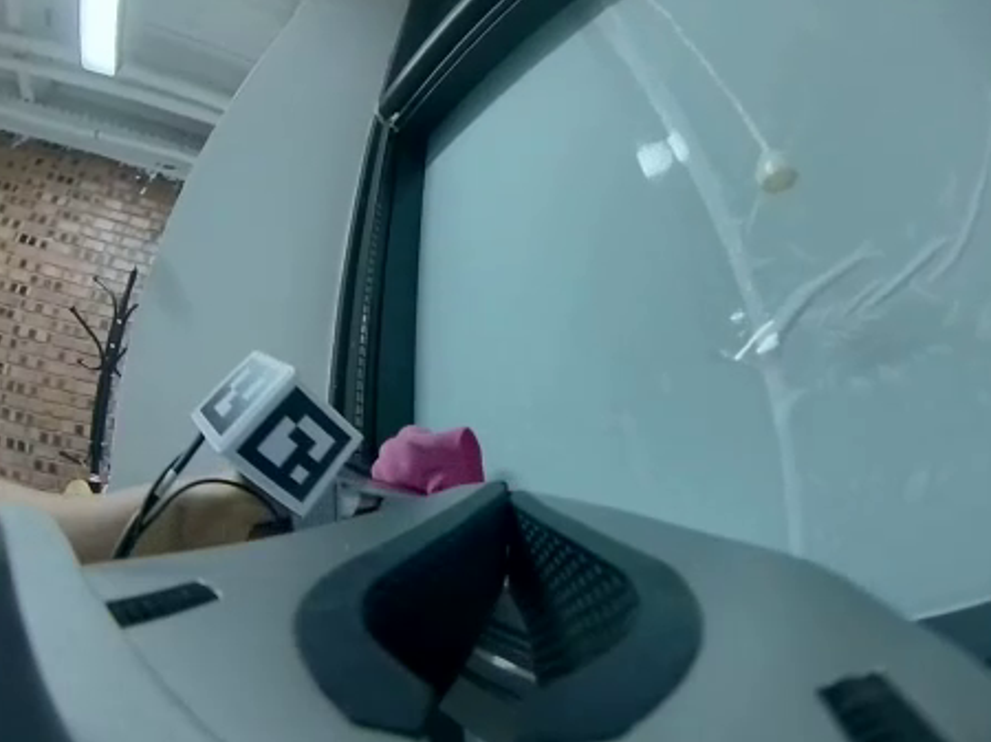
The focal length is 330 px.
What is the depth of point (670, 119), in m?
0.244
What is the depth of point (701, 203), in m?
0.217
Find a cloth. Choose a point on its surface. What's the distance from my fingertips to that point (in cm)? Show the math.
Where the fingertips would meet: pixel (477, 482), depth ~ 10.7 cm
Cloth: pixel (430, 456), depth ~ 27.6 cm
Forward = object depth - fingertip depth = 27.6 - 10.7 = 16.9 cm
Right of the fingertips ~ -5.2 cm
Down from the fingertips ~ 6.1 cm
Straight-line distance = sqrt(forward**2 + right**2 + down**2) = sqrt(16.9**2 + (-5.2)**2 + 6.1**2) = 18.7 cm
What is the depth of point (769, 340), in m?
0.172
